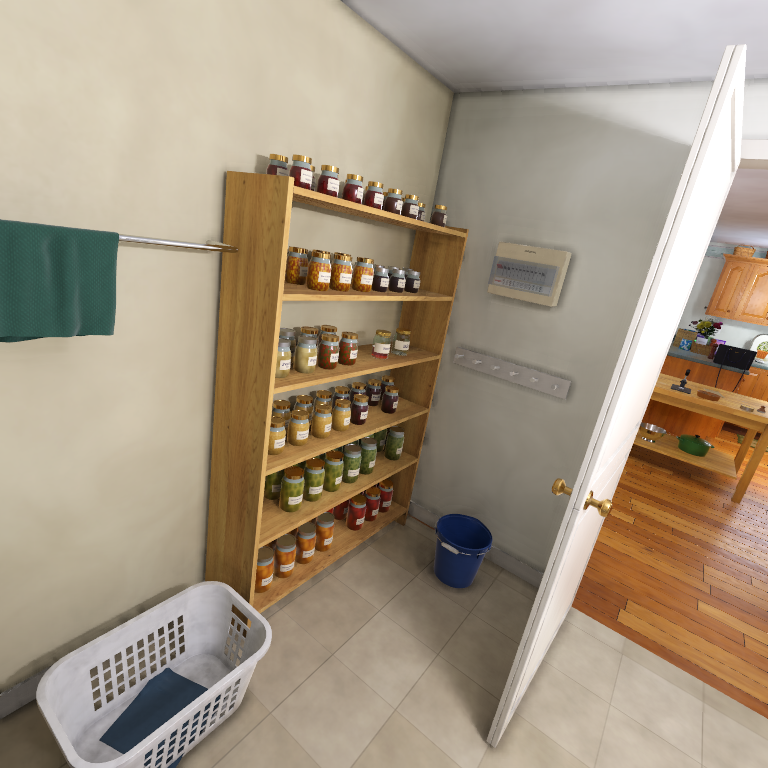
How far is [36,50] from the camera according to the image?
0.935 m

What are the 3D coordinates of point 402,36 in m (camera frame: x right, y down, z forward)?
(0.070, -1.320, 1.657)

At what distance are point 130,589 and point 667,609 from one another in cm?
252.2

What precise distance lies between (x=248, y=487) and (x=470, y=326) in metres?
1.361

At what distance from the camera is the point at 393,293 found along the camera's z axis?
1.834 meters

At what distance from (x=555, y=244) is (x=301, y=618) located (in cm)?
197.2

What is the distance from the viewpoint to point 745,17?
1.199 m

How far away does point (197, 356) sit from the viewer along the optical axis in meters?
1.473

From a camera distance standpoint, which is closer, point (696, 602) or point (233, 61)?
point (233, 61)

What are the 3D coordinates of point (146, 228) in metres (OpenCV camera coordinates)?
(-0.664, -0.435, 1.220)

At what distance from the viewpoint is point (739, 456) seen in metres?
4.137

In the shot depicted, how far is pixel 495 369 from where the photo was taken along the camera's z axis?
7.241 feet

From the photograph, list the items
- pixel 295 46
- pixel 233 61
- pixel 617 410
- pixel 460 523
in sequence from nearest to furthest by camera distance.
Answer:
pixel 617 410, pixel 233 61, pixel 295 46, pixel 460 523

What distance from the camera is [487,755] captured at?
1452 mm

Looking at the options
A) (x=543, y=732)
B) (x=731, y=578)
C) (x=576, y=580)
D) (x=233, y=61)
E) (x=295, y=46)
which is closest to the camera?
(x=233, y=61)

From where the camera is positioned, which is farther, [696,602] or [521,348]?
[696,602]

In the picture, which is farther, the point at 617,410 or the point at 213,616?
the point at 213,616

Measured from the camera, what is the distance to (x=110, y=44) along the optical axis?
1031 millimetres

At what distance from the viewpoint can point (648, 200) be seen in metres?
1.739

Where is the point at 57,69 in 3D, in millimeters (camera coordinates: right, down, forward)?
(-727, -700, 971)

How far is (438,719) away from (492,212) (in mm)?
2121

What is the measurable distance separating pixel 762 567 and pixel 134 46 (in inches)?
158.23

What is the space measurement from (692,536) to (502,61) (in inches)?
123.25
